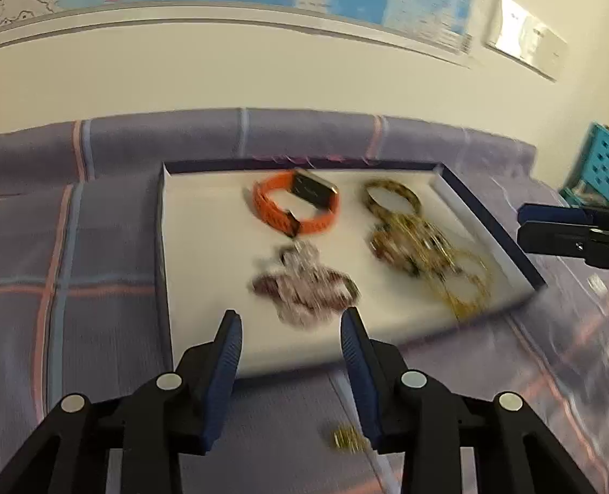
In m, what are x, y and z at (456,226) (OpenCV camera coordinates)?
(0.157, -0.020, 0.316)

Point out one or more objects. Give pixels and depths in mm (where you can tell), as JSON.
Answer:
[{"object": "stray charm", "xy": [348, 439], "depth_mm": 156}, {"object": "orange watch", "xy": [295, 209]}, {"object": "mottled brown bangle", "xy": [390, 201]}]

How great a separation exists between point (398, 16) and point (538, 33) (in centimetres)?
29.9

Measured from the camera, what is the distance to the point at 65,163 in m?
0.258

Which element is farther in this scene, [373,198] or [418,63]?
[418,63]

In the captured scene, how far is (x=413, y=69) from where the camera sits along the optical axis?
359mm

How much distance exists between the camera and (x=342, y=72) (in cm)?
33.4

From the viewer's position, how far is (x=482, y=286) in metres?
0.260

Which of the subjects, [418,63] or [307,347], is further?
[418,63]

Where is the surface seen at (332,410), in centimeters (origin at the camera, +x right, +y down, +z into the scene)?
(1.6, 9.1, 16.8)

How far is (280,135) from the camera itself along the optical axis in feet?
1.107

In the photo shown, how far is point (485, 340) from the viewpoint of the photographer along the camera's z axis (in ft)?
0.725

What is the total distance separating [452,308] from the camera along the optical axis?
9.26 inches

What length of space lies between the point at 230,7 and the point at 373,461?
36.7cm

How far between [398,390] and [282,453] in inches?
4.01

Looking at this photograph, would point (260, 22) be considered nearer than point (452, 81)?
Yes

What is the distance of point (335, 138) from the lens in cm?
36.2

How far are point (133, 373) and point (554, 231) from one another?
245 millimetres
